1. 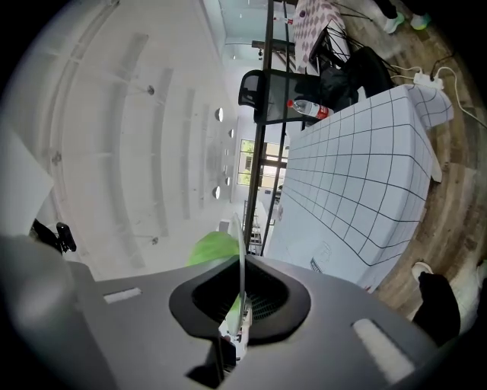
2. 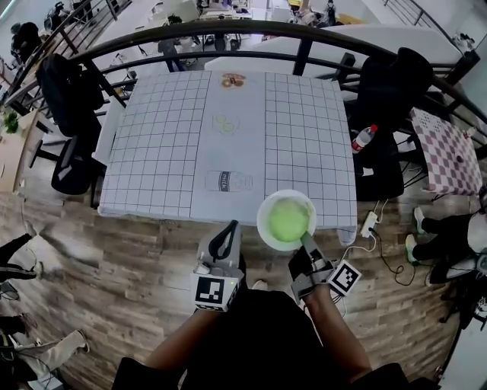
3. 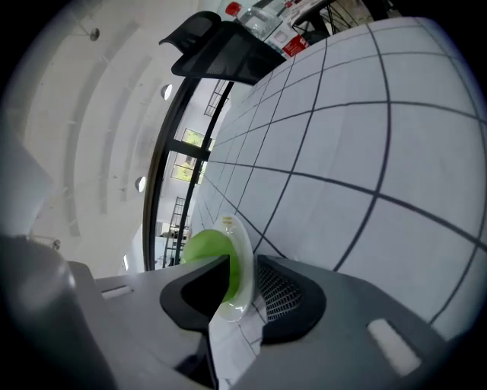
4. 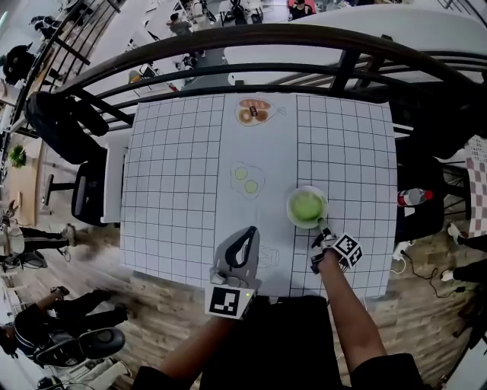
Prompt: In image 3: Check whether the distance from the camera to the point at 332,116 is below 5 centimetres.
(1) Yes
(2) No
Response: (2)

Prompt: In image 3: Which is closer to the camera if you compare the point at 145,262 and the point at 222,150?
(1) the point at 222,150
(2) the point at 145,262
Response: (1)

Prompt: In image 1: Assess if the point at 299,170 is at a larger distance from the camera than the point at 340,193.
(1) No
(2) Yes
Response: (2)

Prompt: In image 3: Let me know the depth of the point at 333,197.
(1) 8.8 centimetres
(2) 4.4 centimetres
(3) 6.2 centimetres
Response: (3)

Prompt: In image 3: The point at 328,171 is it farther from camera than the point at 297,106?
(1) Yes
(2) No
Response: (2)

